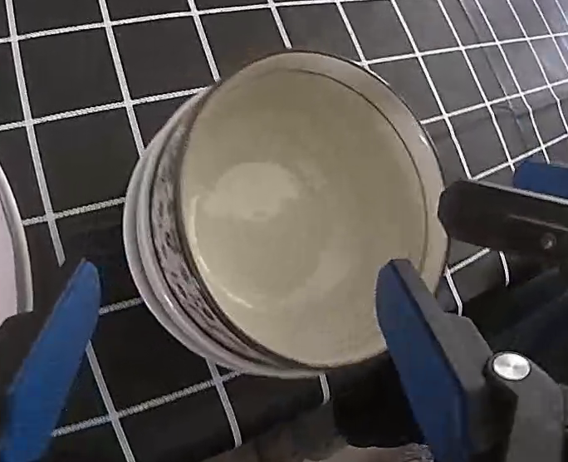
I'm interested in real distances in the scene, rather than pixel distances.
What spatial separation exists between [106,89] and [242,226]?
107 millimetres

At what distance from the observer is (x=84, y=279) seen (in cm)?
10.7

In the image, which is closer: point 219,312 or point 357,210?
point 219,312

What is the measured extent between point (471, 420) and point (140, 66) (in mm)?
227

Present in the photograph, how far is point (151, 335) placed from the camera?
0.221 m

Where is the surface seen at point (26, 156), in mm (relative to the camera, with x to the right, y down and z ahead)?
(-117, -31, 210)

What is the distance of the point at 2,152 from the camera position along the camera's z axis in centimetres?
20.5

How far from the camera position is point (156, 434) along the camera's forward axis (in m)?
0.213

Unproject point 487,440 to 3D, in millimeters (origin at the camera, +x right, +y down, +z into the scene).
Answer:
(32, 35, 72)

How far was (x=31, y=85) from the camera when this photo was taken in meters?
0.215

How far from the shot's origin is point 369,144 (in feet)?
0.637

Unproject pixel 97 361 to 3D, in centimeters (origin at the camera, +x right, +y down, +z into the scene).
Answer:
(-7.9, 6.0, 20.8)

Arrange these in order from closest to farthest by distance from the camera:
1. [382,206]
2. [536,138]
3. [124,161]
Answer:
[382,206] < [124,161] < [536,138]

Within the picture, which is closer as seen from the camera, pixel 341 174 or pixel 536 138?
pixel 341 174

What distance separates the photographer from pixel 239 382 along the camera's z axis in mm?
234

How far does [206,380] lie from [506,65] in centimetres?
33.1

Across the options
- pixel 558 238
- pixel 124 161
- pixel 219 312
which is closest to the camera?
pixel 558 238

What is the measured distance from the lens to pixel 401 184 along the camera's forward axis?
0.196 metres

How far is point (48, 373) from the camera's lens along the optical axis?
0.085m

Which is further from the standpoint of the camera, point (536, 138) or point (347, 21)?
point (536, 138)

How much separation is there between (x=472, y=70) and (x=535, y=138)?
80 mm

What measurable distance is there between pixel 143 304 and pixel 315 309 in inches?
3.20

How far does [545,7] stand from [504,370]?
1.593 ft
